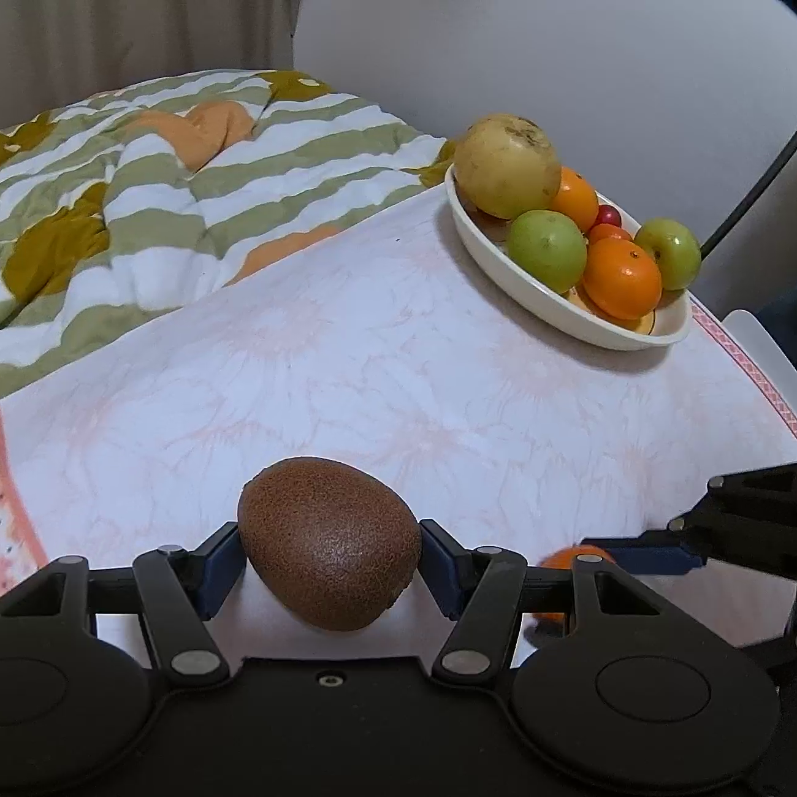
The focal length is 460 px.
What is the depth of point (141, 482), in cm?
16.9
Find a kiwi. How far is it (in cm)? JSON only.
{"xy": [329, 537], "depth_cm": 12.8}
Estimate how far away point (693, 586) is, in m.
0.172
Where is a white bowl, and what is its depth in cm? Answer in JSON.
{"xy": [557, 311], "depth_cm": 21.7}
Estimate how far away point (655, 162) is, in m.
0.558
